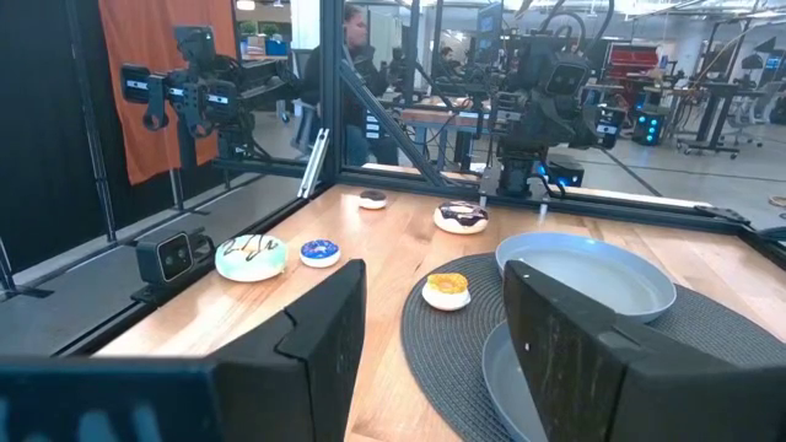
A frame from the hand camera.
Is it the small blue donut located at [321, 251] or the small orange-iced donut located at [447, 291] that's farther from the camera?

Farther: the small blue donut

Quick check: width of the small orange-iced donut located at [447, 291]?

I'd put it at 4.9 centimetres.

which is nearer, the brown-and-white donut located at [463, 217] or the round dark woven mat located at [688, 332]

The round dark woven mat is closer.

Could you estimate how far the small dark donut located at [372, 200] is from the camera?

It's about 69.0 centimetres away.

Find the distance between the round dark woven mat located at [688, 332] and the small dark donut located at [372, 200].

Approximately 46.7 centimetres.

